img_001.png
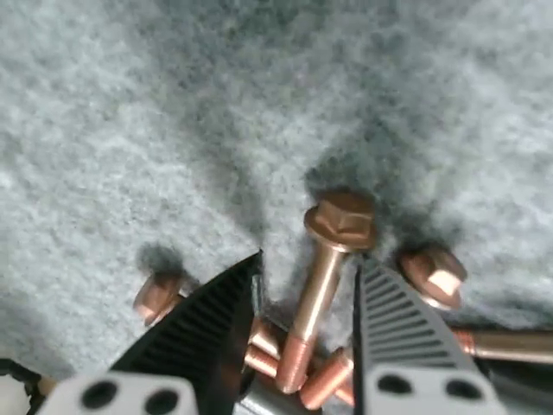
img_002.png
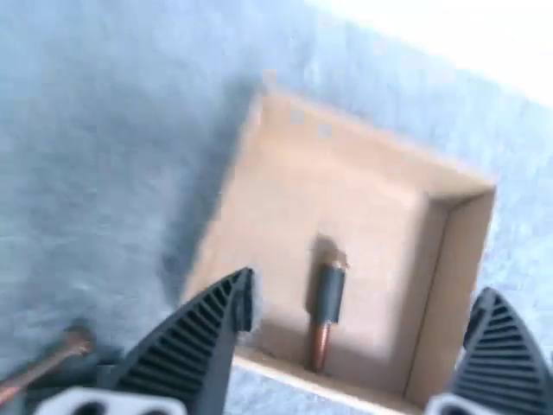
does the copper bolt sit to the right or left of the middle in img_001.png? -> Right
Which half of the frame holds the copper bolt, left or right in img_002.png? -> Left
